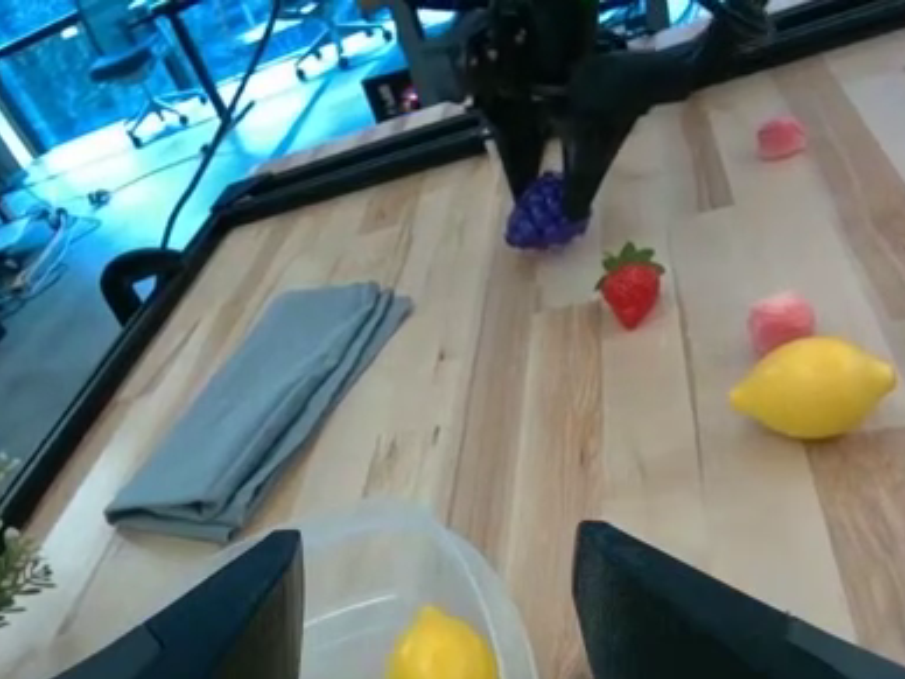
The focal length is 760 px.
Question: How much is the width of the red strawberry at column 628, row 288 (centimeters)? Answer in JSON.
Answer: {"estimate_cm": 3.6}

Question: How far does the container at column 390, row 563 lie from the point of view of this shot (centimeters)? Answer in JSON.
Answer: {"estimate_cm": 37.9}

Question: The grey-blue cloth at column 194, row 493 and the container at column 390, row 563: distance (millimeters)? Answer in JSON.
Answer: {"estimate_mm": 132}

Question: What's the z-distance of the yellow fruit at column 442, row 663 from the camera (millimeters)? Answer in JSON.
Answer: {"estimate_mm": 269}

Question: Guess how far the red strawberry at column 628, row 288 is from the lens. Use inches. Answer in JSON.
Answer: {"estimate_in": 17.2}

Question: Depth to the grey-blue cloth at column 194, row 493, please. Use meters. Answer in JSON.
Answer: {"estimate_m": 0.442}

